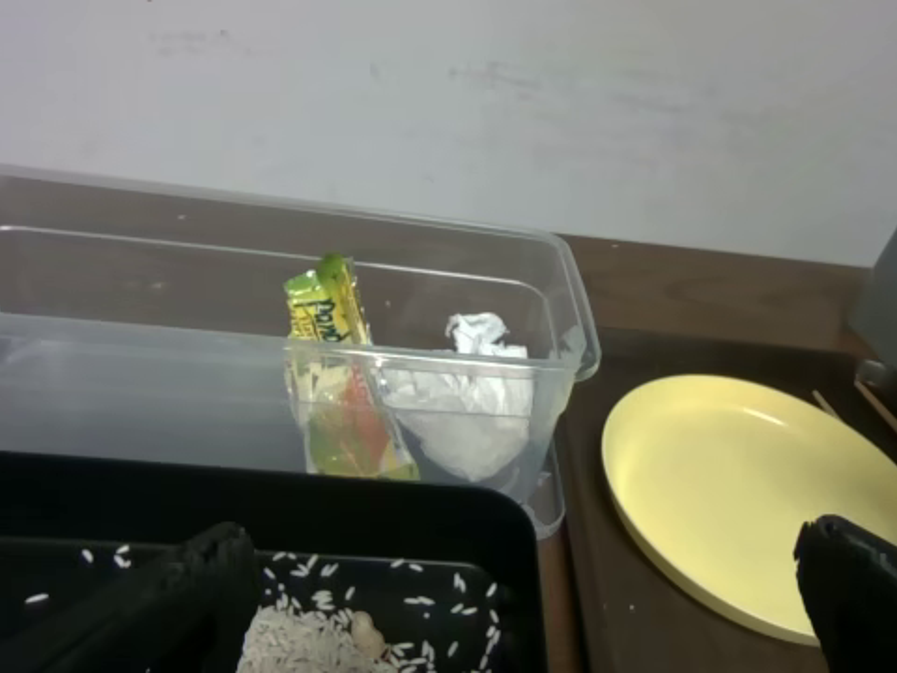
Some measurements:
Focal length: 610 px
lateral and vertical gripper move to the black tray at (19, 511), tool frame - left by 0.206 m, down by 0.100 m
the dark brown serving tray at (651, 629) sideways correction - right by 0.056 m
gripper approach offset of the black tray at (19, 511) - 0.118 m
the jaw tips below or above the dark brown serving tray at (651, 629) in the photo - above
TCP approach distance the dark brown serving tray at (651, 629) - 0.110 m
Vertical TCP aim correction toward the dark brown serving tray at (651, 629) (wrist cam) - down
